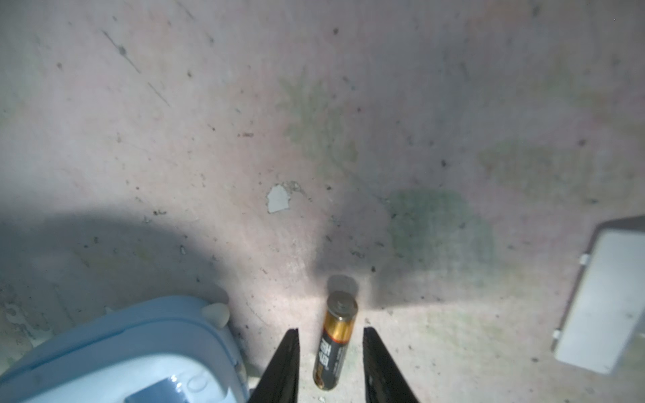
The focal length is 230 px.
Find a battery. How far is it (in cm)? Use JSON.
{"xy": [335, 348], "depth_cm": 10.0}
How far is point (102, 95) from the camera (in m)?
0.090
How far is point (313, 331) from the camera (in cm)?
11.7
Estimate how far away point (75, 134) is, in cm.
9.9
